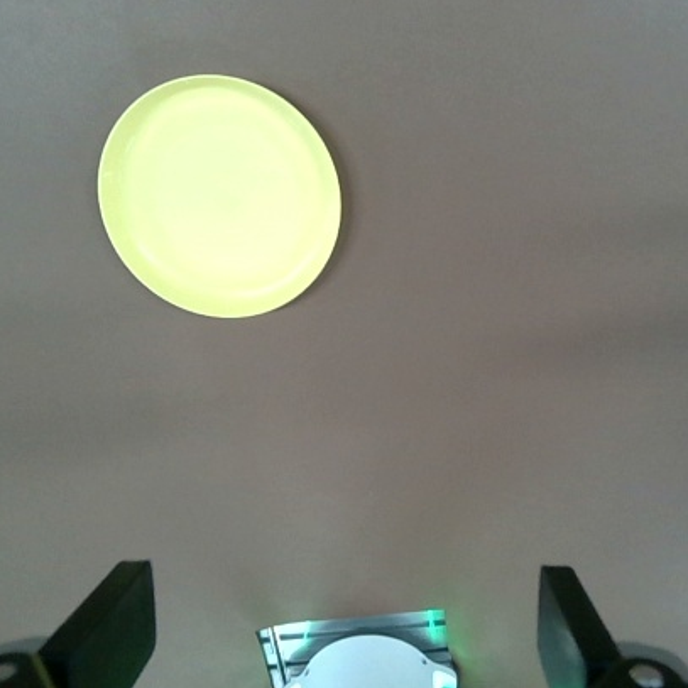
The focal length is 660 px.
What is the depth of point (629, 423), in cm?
59.8
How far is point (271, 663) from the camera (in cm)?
70.0
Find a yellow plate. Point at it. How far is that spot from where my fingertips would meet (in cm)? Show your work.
Where the fingertips would meet: at (353, 582), depth ~ 16.4 cm
Yellow plate: at (217, 176), depth ~ 50.3 cm
Forward = object depth - fingertip depth = 50.3 - 16.4 = 33.9 cm
Right of the fingertips ~ -12.7 cm
Down from the fingertips ~ -18.9 cm
Distance = sqrt(forward**2 + right**2 + down**2) = sqrt(33.9**2 + (-12.7)**2 + (-18.9)**2) = 40.8 cm
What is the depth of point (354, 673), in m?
0.639
